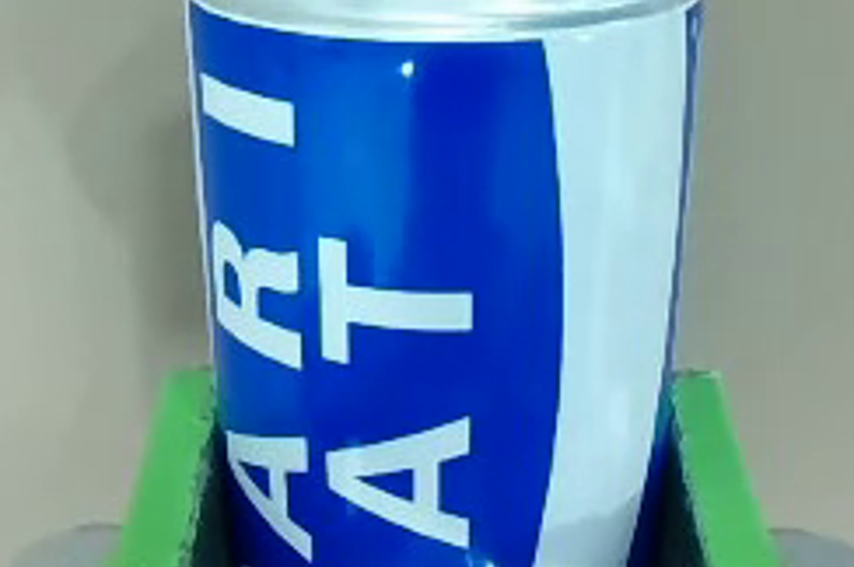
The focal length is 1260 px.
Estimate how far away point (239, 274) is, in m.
0.116
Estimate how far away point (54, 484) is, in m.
0.177
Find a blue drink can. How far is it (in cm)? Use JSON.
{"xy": [439, 89], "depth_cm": 10.4}
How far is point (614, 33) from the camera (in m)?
0.107
